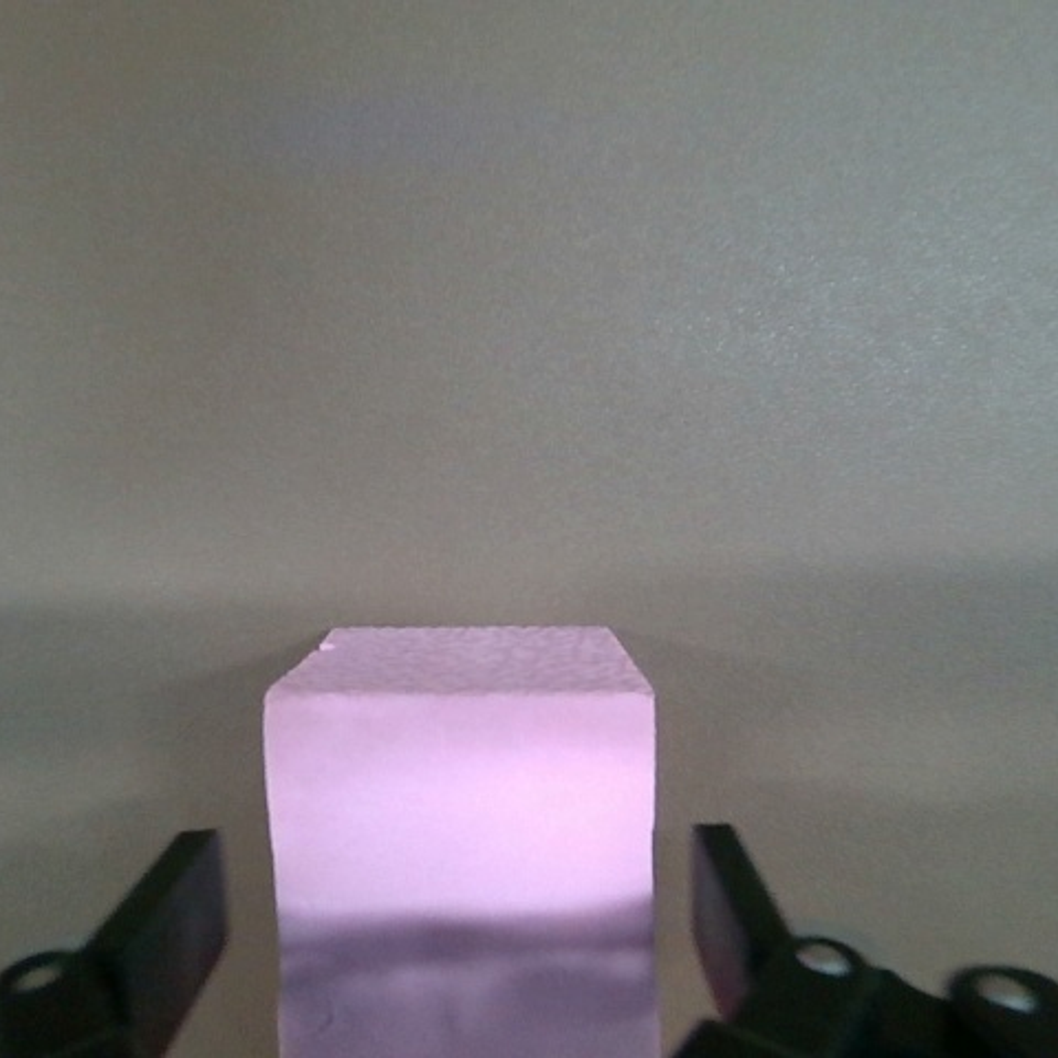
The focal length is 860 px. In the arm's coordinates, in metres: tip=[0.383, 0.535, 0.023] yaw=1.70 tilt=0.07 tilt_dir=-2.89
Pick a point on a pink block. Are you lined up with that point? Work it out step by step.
Pink block: pixel (459, 772)
Spot straight below the gripper: (460, 842)
Offset right in the picture ~ 0.004 m
Offset up in the picture ~ 0.028 m
Picture right, in the arm's axes = (cos(yaw), sin(yaw)) = (cos(1.70), sin(1.70)) = (-0.129, 0.992)
Picture up, in the arm's axes = (-sin(yaw), cos(yaw)) = (-0.992, -0.129)
Move = offset right * picture right + offset up * picture up = 0.004 * (-0.129, 0.992) + 0.028 * (-0.992, -0.129) = (-0.028, 0.000) m
Goal = tip + move = (0.383, 0.535) + (-0.028, 0.000) = (0.355, 0.535) m
Length of the move = sqrt((-0.028)**2 + 0.000**2) = 0.028 m
Lined up (within 0.02 m)? 0.028 >= 0.02, so no
